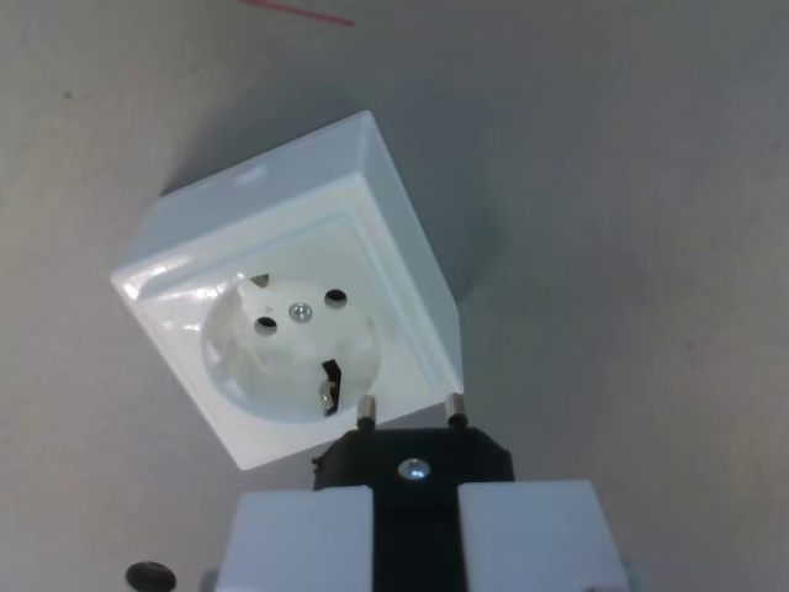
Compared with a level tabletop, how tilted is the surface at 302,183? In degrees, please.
~90 deg

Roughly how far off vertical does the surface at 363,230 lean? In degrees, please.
~79 deg

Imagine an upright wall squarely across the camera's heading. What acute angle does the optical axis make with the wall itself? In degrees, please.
~29 deg

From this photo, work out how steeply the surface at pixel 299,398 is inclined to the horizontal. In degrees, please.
~78 deg

